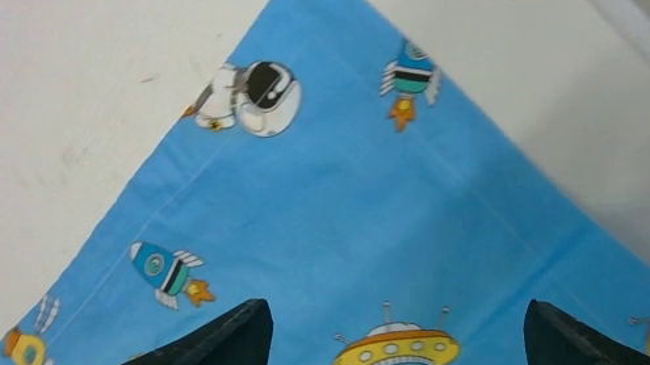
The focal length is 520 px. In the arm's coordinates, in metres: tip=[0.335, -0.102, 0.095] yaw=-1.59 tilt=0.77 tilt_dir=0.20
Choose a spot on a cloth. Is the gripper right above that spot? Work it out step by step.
Cloth: at (334, 184)
Going straight down, the gripper lands at: (440, 261)
Error right in the picture ≈ -0.051 m
Error up in the picture ≈ 0.036 m
Picture right, in the arm's axes = (cos(yaw), sin(yaw)) = (cos(-1.59), sin(-1.59)) = (-0.019, -1.000)
Picture up, in the arm's axes = (-sin(yaw), cos(yaw)) = (1.000, -0.019)
Move = error right × picture right + error up × picture up = -0.051 × (-0.019, -1.000) + 0.036 × (1.000, -0.019) = (0.037, 0.050) m
New position = tip + move = (0.335, -0.102) + (0.037, 0.050) = (0.372, -0.052) m
Distance to move = √(0.037² + 0.050²) = 0.062 m
Lined up (within 0.02 m)? 0.062 ≥ 0.02, so no
